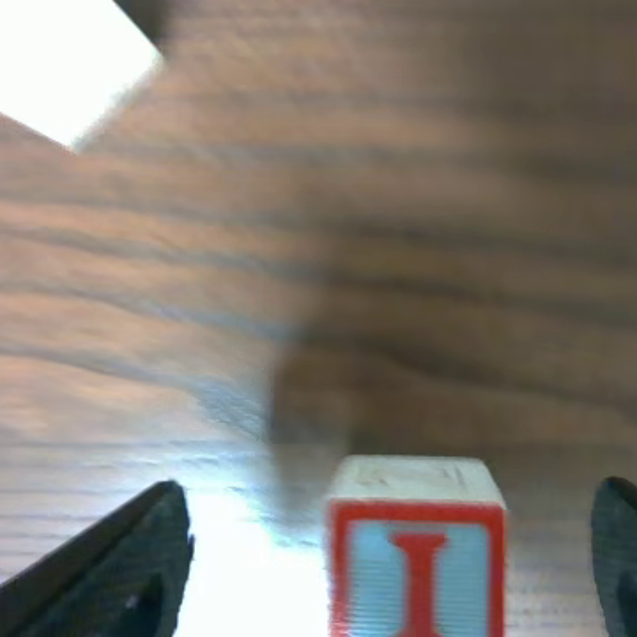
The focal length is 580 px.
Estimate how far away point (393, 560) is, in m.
0.093
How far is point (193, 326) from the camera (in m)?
0.126
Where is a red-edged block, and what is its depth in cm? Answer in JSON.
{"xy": [416, 506], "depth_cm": 9.3}
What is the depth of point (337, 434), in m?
0.124
